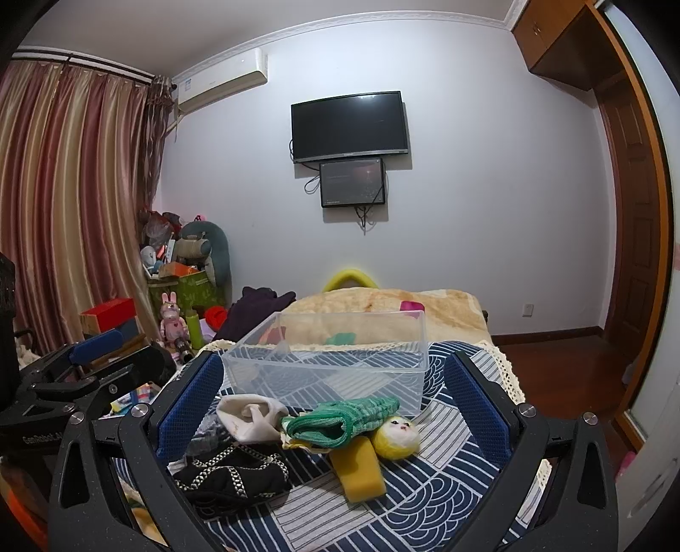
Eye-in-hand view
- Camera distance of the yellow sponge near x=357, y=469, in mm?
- 174 millimetres
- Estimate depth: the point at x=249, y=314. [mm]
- 909 millimetres
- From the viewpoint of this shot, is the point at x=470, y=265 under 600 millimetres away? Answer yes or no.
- No
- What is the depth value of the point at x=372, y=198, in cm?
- 148.7 centimetres
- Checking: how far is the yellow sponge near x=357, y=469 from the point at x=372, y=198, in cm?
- 147.6 centimetres
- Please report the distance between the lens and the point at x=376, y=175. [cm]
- 144.3 centimetres
